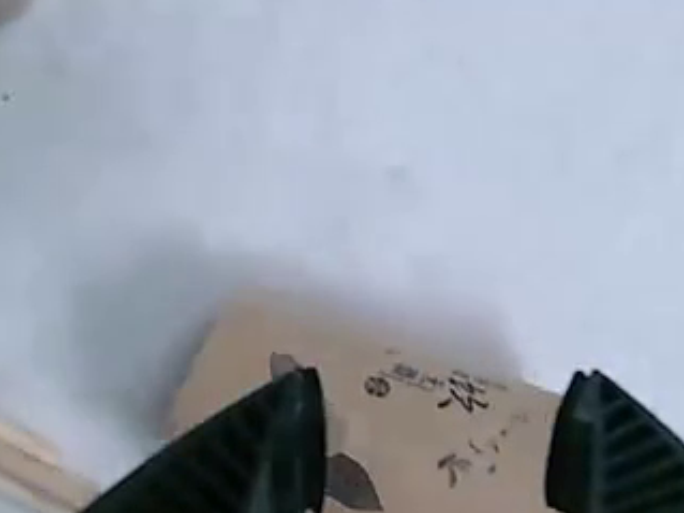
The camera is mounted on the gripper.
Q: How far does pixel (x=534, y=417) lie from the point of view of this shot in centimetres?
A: approx. 20.1 cm
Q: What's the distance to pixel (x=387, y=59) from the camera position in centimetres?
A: approx. 23.6 cm
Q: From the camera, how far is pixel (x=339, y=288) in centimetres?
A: approx. 24.6 cm
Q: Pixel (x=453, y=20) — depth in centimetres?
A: approx. 23.4 cm
